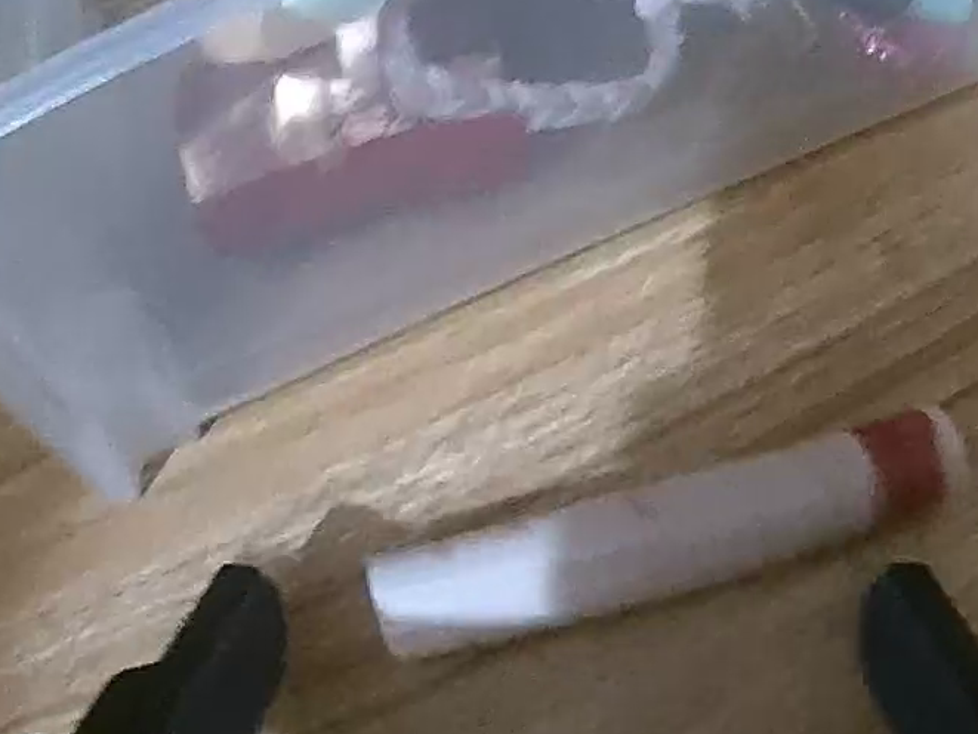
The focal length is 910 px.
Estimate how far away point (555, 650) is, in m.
0.121
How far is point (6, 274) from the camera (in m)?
0.093
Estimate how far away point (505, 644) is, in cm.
12.2
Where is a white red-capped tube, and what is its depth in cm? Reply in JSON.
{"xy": [724, 521], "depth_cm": 11.9}
